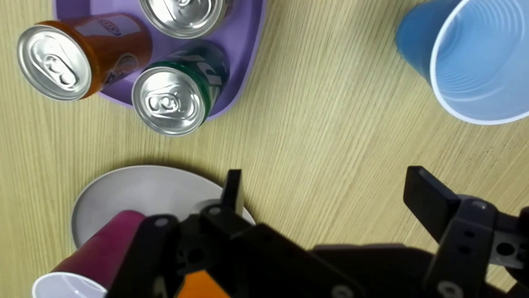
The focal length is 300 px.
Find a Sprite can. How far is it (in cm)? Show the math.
Location: (180, 83)
Endpoints: (157, 61), (209, 113)
Size in the image = √((209 − 157)² + (113 − 61)²) = 74 px
True size ≈ 5.0 cm
Distance from the camera = focal length × true size / size in the image = 300 × 5.0 / 74 = 20.3 cm
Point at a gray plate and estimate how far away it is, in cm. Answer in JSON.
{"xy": [151, 189], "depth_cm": 38.6}
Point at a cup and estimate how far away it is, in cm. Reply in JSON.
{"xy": [463, 42], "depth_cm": 27.8}
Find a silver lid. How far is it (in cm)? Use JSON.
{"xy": [54, 63], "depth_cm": 21.4}
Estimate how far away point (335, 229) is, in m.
0.401
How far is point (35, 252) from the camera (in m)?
0.455
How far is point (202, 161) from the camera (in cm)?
36.7
